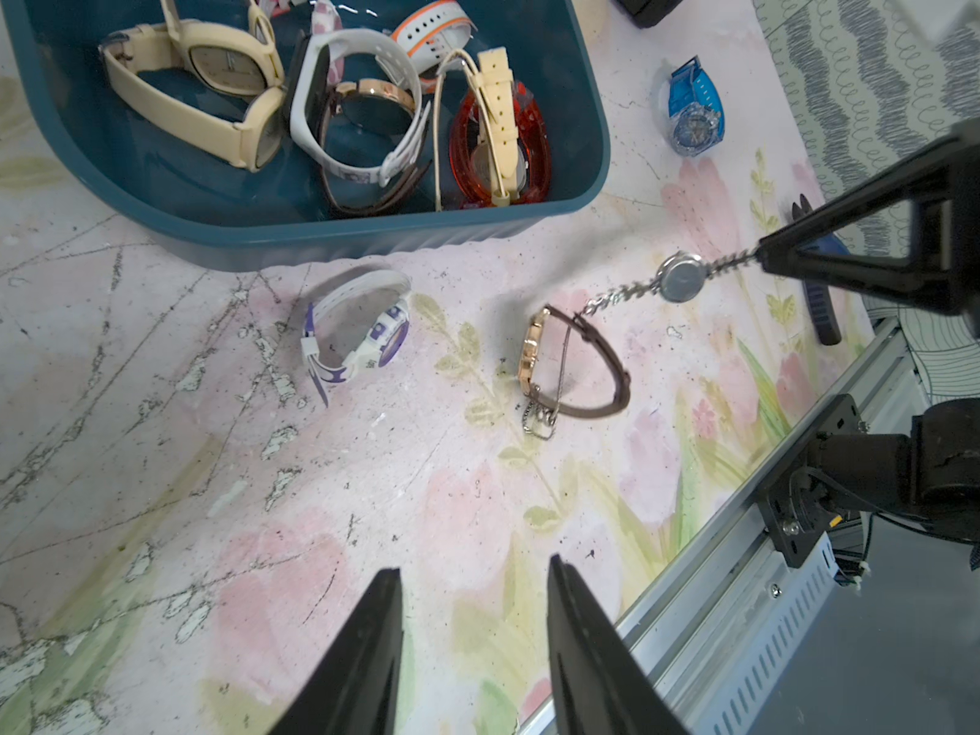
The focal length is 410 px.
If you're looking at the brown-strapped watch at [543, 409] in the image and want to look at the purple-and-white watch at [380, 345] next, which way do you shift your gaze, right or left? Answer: left
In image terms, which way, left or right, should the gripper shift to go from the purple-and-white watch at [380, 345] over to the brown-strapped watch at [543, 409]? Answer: right
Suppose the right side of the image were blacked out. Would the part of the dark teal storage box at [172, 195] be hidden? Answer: no
